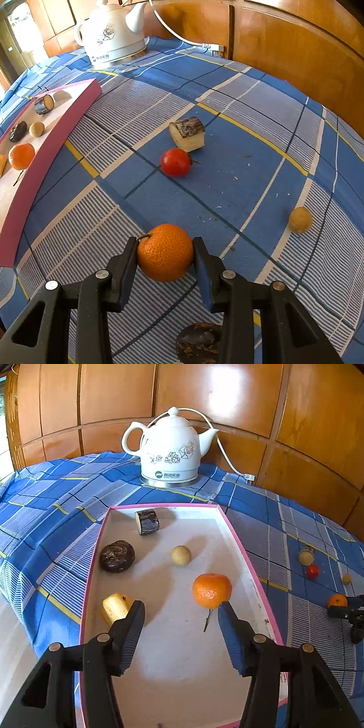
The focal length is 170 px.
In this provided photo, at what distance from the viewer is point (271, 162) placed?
16.6cm

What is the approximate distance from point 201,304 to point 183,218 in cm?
7.1

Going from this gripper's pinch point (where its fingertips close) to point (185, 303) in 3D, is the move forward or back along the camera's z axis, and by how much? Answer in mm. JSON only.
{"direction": "back", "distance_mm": 21}

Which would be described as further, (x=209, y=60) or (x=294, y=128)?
(x=209, y=60)

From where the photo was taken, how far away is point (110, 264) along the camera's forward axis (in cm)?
8.1

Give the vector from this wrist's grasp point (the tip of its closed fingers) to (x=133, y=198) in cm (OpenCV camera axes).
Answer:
(-3.2, -3.3, 2.2)

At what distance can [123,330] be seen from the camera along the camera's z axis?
0.292 ft

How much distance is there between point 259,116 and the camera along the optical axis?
202 millimetres

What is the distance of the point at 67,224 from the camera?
5.21 inches

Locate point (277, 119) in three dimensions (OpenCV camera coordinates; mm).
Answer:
(133, -88, 201)

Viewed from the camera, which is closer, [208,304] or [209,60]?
[208,304]

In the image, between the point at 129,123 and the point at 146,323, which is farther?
the point at 129,123

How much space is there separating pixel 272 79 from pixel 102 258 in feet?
1.27

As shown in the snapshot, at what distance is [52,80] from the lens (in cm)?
32.8

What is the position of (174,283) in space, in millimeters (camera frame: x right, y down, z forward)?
(-4, 76, 112)

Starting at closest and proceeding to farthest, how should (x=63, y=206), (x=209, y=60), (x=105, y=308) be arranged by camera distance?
(x=105, y=308), (x=63, y=206), (x=209, y=60)

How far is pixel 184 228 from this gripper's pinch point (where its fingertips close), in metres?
0.02

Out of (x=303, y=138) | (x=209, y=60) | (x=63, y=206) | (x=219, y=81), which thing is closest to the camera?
(x=63, y=206)

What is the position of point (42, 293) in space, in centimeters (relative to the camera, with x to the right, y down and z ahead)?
(-6.2, 4.9, 4.5)

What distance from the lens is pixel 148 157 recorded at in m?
0.17

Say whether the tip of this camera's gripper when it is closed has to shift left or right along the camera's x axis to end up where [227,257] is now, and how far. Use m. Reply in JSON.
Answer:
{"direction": "right", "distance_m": 0.048}

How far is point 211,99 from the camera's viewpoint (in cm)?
21.8

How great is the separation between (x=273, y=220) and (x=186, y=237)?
0.09m

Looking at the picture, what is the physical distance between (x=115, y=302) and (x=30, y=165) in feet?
0.55

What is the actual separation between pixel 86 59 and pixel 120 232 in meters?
0.54

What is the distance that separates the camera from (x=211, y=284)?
69 mm

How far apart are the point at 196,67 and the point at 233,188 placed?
257 millimetres
